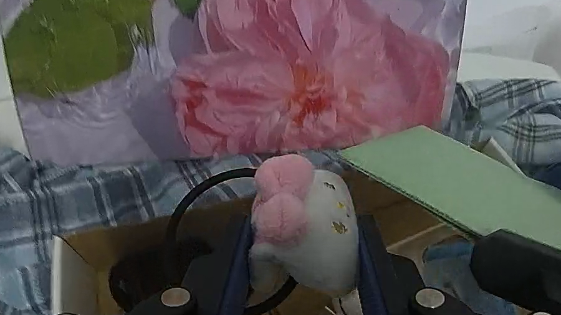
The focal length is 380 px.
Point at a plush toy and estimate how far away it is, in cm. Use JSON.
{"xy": [303, 218], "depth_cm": 10.2}
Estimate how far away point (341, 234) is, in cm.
10.4
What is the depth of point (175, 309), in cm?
7.3
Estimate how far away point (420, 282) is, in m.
0.085
